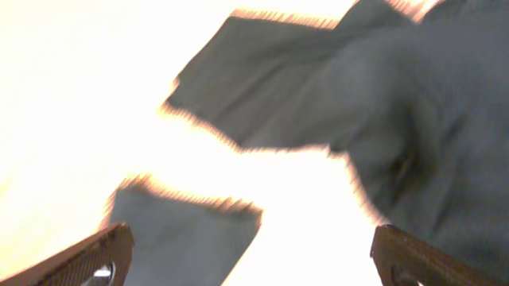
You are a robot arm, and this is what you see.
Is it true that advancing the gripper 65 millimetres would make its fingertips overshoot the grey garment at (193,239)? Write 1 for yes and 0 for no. 0
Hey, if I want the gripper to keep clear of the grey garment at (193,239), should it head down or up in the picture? Up.
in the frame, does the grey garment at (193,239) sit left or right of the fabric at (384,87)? Left.
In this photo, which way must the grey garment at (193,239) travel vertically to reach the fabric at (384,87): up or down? Up.
